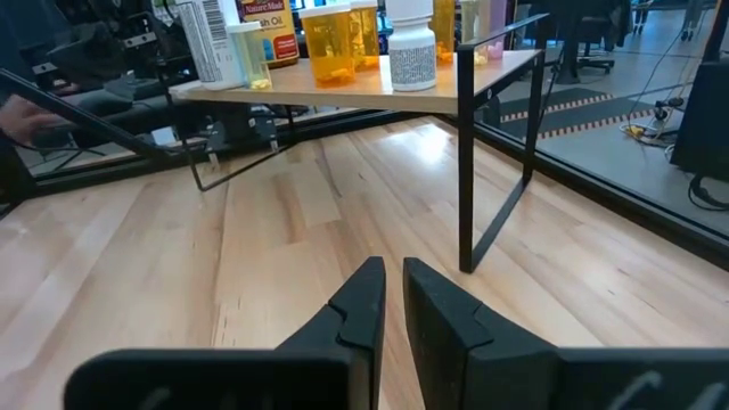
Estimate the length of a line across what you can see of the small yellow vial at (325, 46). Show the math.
Actual size ≈ 3.9 cm
Edges: (308, 49), (350, 42)
Size in the image = √((350 - 308)² + (49 - 42)²) = 43 px
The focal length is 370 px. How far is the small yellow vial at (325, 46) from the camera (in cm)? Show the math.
Distance from the camera = focal length × actual size / size in the image = 370 × 3.9 / 43 = 33.6 cm
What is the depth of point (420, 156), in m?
0.551
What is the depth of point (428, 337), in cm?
8.1
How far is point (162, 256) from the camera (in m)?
0.397
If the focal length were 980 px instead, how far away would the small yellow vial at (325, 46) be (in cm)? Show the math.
Distance from the camera = focal length × actual size / size in the image = 980 × 3.9 / 43 = 88.9 cm
